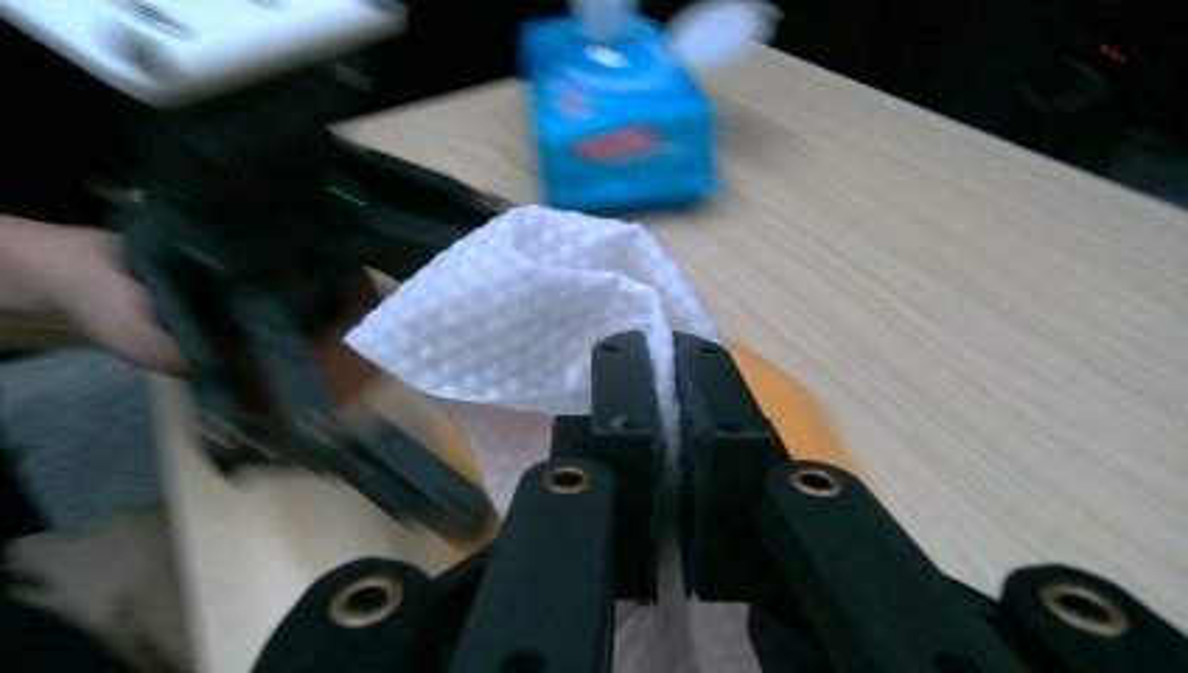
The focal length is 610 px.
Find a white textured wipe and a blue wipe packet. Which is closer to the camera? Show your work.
White textured wipe: at (558, 279), depth ≈ 10.8 cm
Blue wipe packet: at (620, 105), depth ≈ 37.6 cm
Comparison: 10.8 < 37.6
Closer to the camera: white textured wipe
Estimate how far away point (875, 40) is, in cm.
141.3
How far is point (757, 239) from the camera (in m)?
0.39
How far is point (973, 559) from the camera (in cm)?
23.3
